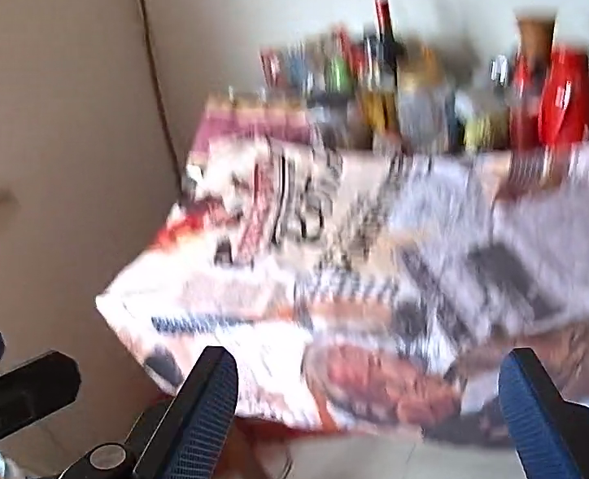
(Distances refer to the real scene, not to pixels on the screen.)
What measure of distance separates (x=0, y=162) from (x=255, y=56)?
27.14 inches

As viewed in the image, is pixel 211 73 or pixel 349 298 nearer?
pixel 349 298

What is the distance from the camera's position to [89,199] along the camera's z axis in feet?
4.000

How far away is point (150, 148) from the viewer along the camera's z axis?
1.406m

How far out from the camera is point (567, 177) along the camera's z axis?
27.44 inches

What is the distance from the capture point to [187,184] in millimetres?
996

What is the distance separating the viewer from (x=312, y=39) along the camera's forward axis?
3.778 feet

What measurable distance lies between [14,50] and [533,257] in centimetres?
113.3

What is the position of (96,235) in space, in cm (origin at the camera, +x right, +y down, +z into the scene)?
(-51.9, -1.0, 123.9)

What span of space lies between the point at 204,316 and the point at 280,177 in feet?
1.124

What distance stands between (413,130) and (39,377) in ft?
2.678

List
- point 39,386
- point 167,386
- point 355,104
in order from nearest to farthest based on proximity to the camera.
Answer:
point 39,386 → point 167,386 → point 355,104

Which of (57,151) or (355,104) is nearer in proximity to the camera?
(355,104)

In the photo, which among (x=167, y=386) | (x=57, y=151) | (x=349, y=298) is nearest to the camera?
(x=349, y=298)

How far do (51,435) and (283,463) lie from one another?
60.5cm

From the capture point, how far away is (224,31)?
1.240 metres

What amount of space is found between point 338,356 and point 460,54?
79.0 centimetres

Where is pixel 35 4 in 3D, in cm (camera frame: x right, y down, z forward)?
(-64.8, -55.5, 100.5)

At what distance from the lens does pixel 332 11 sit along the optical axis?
1.098 m

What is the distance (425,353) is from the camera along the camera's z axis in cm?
50.8

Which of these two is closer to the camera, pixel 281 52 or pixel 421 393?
pixel 421 393

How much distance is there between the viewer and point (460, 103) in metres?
0.886

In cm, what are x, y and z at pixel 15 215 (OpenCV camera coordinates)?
(-64.0, -5.1, 101.6)
